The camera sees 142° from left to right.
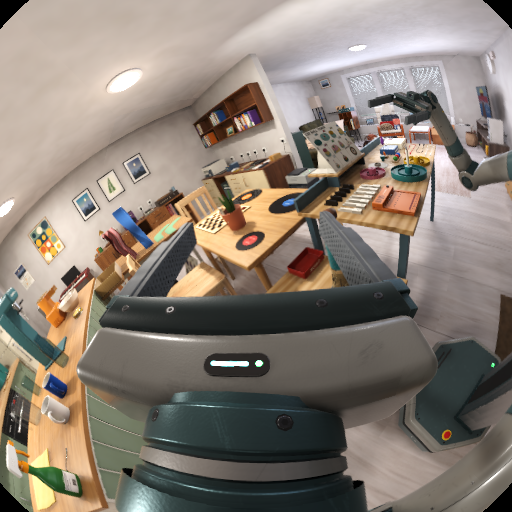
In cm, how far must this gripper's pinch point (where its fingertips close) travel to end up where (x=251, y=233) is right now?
98.7

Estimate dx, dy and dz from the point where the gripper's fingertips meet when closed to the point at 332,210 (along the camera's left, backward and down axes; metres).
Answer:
(-0.187, -0.266, -0.082)

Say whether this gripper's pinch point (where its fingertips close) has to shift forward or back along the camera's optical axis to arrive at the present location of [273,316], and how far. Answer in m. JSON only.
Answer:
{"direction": "back", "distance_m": 0.137}

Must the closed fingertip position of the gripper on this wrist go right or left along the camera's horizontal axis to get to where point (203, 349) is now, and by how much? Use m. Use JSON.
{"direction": "left", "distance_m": 0.016}

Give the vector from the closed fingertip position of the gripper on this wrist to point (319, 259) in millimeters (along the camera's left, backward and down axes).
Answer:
(-328, -826, 48)

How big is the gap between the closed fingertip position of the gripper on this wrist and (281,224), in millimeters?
952

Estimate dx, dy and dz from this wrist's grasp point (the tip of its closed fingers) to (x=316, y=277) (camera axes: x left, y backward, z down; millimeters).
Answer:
(-298, -778, 136)

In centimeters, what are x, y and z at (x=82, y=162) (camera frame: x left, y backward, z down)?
(289.8, -232.6, -156.2)

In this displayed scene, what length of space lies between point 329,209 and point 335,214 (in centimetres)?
2.0

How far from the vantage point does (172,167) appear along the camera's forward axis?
3.384 meters

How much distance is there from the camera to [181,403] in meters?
0.037

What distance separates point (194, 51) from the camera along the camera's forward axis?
1.191m

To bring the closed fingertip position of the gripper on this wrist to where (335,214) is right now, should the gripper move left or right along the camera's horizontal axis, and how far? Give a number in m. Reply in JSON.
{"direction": "right", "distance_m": 0.193}

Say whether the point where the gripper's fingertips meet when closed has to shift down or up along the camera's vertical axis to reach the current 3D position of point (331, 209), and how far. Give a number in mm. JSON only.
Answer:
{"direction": "up", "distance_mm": 85}

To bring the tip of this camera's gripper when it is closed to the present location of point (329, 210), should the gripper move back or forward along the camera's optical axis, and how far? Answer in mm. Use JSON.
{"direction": "forward", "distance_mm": 268}

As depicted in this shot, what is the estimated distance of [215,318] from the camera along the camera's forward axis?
0.231 feet

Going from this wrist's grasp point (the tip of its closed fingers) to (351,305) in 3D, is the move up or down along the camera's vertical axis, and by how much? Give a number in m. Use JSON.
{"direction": "down", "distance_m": 0.048}

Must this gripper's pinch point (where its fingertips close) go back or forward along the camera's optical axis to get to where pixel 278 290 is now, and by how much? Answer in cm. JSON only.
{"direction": "forward", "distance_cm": 81.5}
